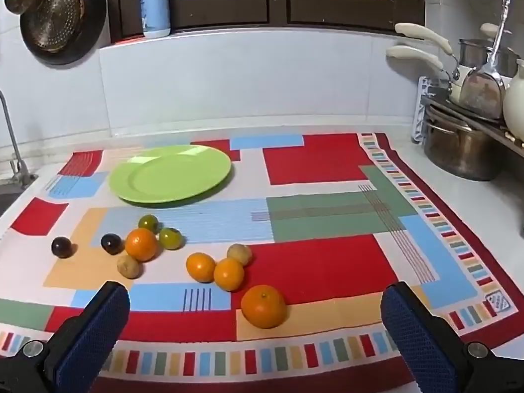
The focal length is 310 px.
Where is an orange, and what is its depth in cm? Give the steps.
Position in the image: (263, 305)
Edges: (244, 316), (282, 297)
Span in pixels = sqrt((282 - 244)^2 + (316 - 297)^2) = 42 px
Physical span ≈ 3.8 cm
Depth = focal length * physical span / span in pixels = 310 * 3.8 / 42 = 28.0 cm
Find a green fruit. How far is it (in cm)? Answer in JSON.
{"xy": [171, 239], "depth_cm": 36.0}
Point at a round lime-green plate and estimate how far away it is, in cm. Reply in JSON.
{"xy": [166, 174], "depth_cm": 54.0}
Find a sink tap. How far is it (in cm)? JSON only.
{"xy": [19, 167], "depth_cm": 54.9}
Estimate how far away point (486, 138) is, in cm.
45.5
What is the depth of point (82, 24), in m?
0.47
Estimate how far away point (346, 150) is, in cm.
61.4
